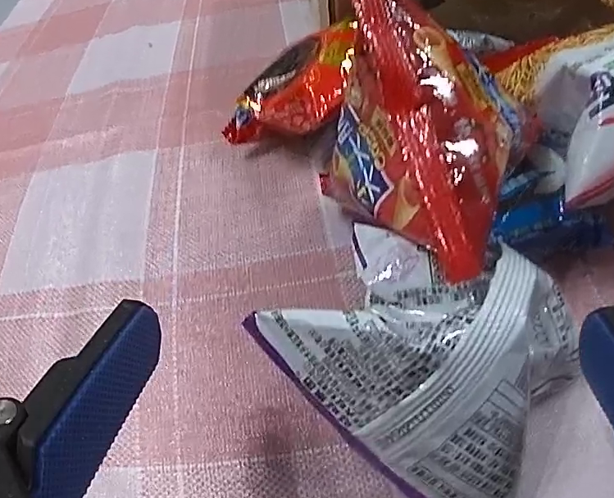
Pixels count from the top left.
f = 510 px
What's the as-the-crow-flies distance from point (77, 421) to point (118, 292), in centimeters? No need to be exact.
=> 13
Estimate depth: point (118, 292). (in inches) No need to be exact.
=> 8
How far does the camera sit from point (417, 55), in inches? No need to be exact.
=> 5
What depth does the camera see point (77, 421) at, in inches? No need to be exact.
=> 3
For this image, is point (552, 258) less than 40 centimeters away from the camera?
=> Yes
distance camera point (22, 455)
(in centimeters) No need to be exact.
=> 7
